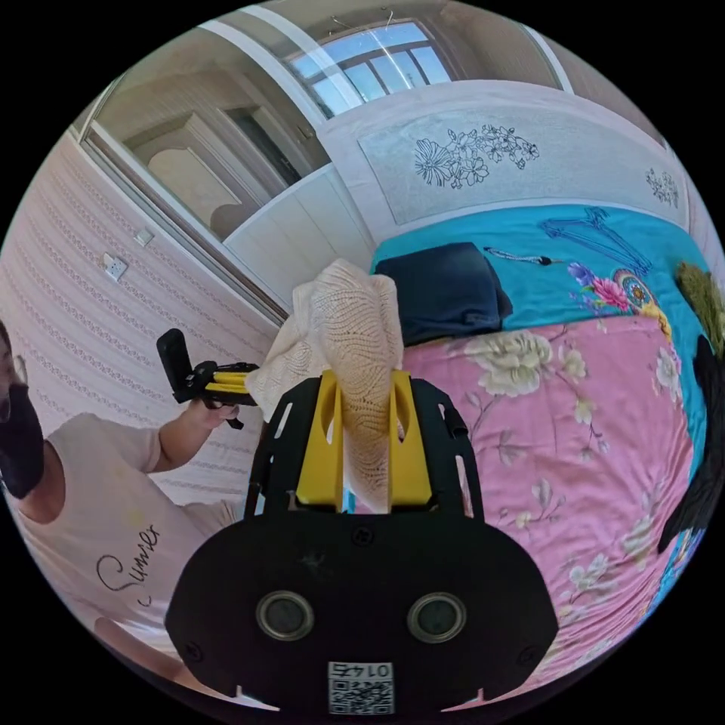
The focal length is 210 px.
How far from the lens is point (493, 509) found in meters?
0.252

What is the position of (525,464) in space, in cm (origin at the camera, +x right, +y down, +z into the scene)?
(25.6, 14.6, 26.3)

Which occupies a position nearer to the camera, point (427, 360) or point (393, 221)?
point (427, 360)

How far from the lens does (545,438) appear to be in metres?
0.263

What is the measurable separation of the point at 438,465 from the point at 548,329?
455 millimetres

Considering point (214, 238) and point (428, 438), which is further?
point (214, 238)

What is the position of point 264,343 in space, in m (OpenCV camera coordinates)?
(-0.731, -0.213, 1.454)

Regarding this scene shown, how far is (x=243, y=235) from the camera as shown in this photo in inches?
32.31

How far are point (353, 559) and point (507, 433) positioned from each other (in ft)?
1.162

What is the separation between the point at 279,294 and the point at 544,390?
1372mm

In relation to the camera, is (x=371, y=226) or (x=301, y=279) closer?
(x=371, y=226)

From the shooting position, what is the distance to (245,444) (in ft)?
3.860

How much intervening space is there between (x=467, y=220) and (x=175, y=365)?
835 mm

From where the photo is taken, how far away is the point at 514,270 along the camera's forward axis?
42.5 cm

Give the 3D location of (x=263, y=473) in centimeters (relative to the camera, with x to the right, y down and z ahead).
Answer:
(-3.6, 3.6, 6.5)

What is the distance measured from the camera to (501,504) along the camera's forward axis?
0.251 m

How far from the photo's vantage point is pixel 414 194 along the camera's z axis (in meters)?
0.522

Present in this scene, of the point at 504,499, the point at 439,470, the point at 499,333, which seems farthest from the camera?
the point at 499,333

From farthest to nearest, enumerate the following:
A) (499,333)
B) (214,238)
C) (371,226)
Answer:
(214,238) → (371,226) → (499,333)

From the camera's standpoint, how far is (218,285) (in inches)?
40.90

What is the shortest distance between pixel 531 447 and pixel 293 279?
1.269m

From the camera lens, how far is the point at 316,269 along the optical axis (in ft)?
3.473

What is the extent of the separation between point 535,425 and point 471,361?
0.167 metres
